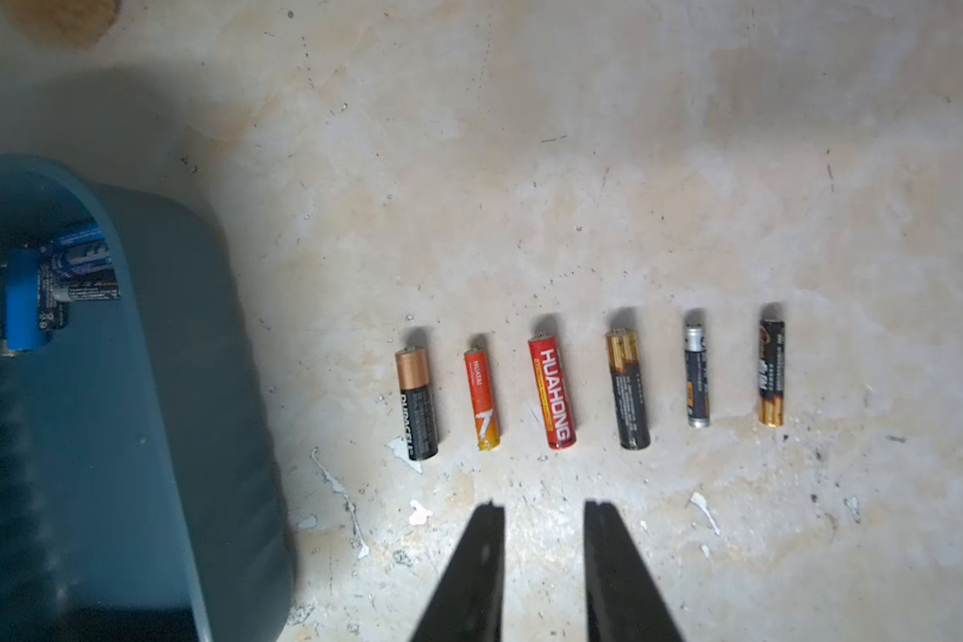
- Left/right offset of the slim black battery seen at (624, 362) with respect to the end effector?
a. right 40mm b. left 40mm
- a.
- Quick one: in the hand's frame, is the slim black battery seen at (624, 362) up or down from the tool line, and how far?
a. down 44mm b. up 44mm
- a.
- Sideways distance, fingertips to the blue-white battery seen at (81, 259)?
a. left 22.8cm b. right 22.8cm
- a.
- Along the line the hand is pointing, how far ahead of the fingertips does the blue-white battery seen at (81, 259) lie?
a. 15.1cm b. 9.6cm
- a.
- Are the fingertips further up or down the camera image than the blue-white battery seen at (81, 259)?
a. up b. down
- b.
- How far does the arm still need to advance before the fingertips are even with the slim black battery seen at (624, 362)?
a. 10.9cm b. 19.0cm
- a.
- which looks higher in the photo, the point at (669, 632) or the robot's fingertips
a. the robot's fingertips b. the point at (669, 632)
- a.
